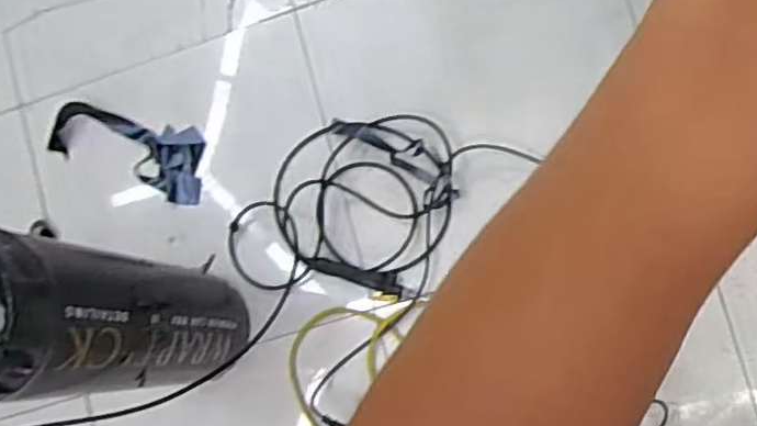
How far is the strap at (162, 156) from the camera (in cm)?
146.8
